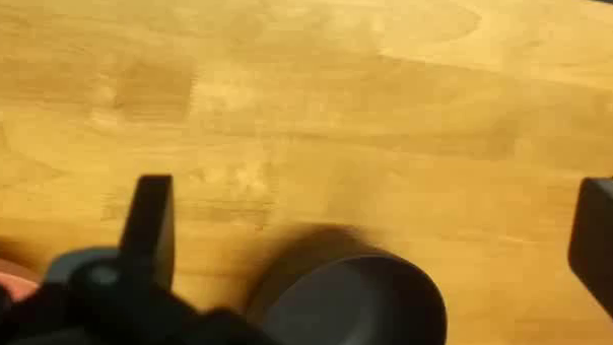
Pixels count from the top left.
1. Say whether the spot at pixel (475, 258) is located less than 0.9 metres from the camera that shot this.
yes
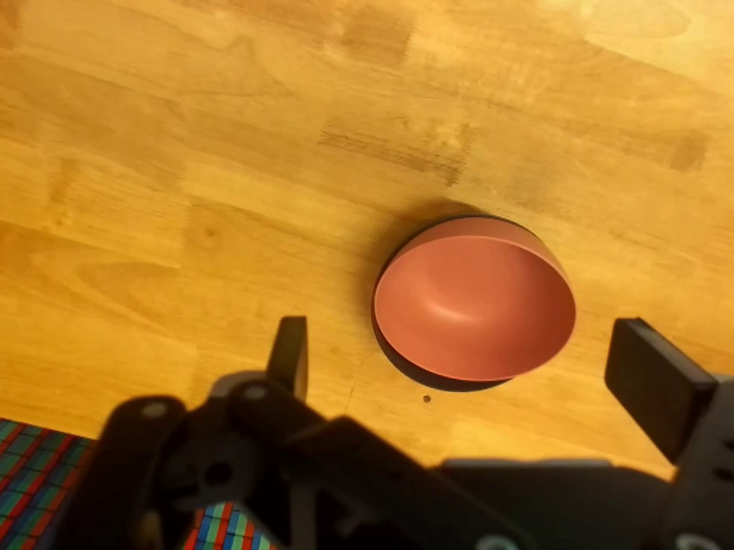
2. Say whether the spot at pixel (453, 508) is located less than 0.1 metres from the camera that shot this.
yes
